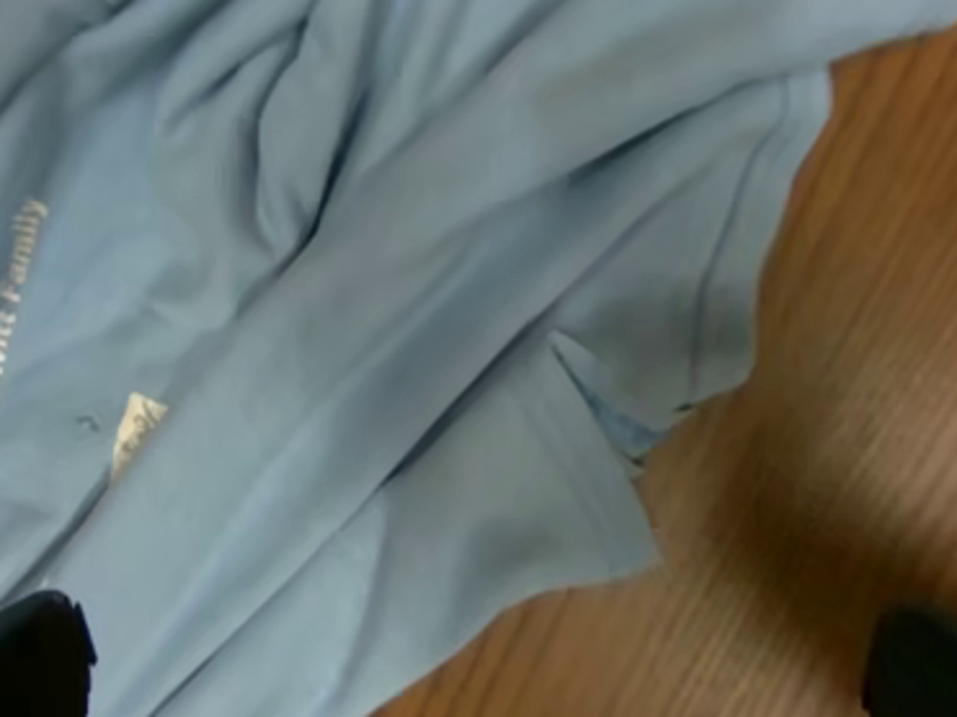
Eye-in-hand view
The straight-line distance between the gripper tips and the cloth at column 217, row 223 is 19 centimeters.
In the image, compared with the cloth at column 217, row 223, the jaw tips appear lower.
